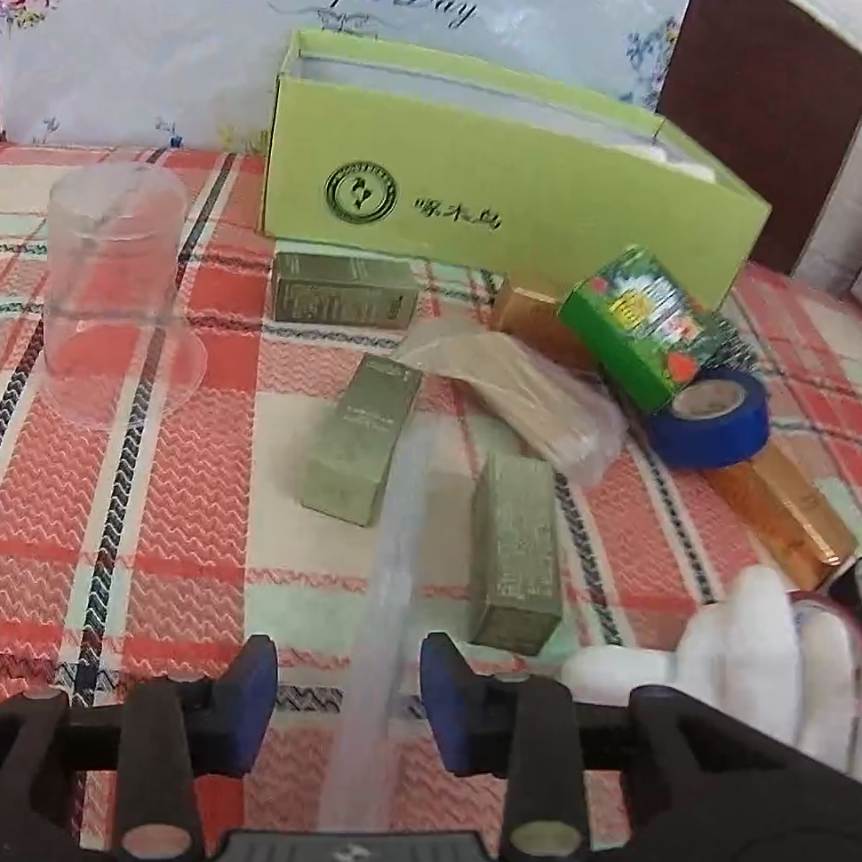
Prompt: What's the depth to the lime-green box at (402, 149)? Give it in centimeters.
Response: 28.7 cm.

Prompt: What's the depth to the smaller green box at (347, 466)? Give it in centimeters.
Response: 20.3 cm.

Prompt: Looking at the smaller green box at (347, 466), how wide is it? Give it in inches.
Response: 1.0 in.

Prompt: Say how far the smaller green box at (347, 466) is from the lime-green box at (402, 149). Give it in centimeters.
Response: 17.8 cm.

